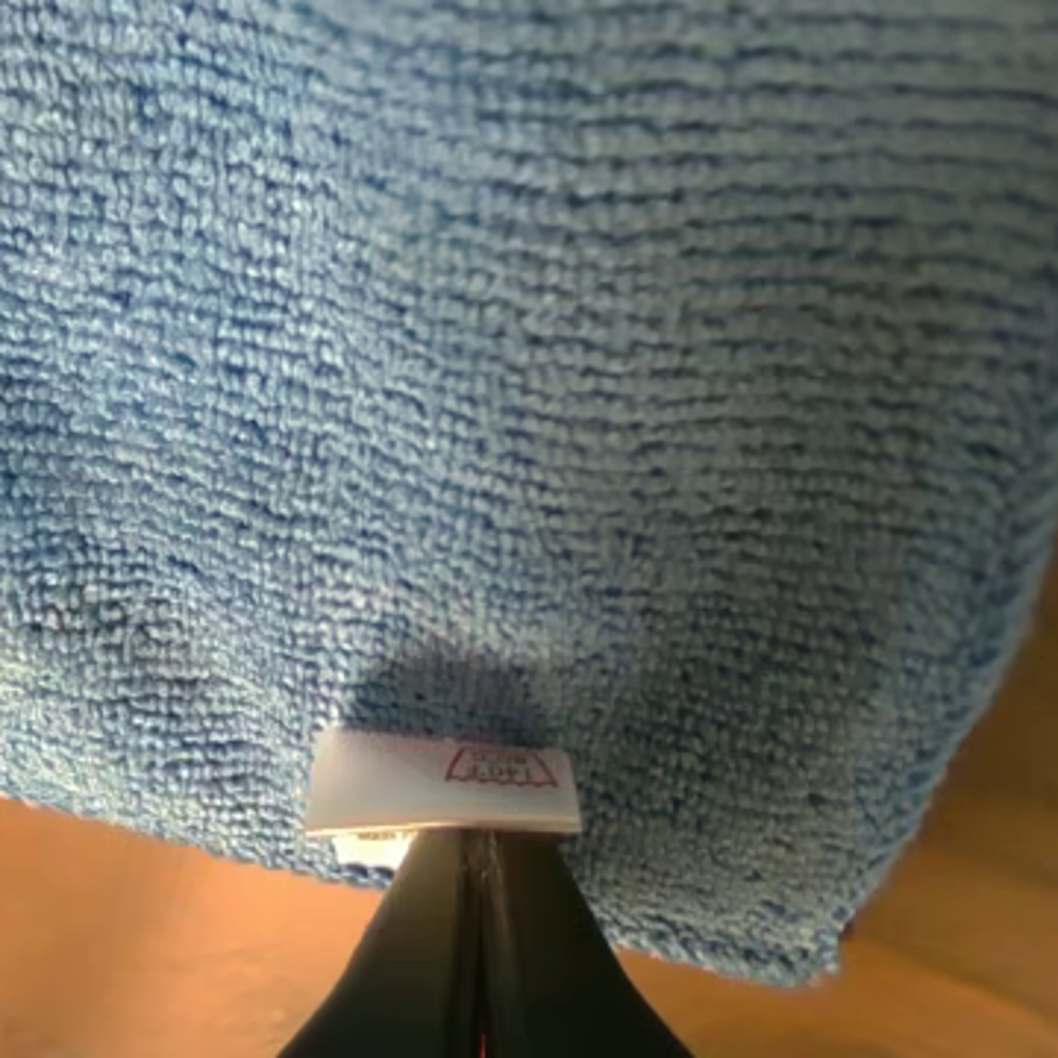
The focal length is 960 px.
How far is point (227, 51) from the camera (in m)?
0.065
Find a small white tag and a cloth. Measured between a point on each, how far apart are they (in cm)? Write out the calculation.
Small white tag: pixel (392, 783), depth ≈ 8.7 cm
Cloth: pixel (207, 377), depth ≈ 7.7 cm
Gap across the image ≈ 3.8 cm
Depth gap = 8.7 − 7.7 = 1.0 cm
Straight-line distance = √(gap across the image² + depth gap²) = √(3.8² + 1.0²) = 3.9 cm
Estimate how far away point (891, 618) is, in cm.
7.4
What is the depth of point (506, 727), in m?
0.088
